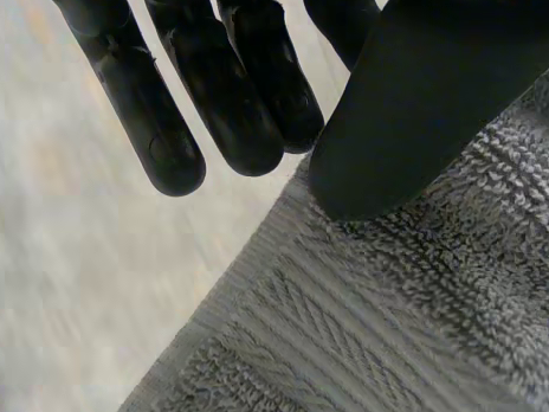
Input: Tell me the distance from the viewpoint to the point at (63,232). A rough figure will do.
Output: It's 60 cm away.
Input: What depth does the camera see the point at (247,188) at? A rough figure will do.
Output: 62 cm.
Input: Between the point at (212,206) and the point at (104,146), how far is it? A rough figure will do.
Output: roughly 16 cm
